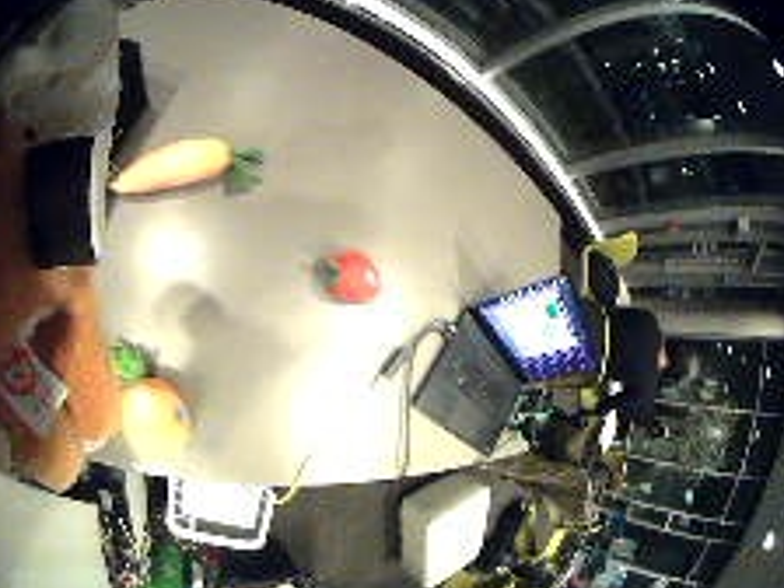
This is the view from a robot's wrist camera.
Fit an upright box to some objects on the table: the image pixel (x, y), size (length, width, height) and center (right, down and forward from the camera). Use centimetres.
red tomato: [351, 278], [7.0, 6.7, 7.0], [-6.5, -2.4, 40.5] cm

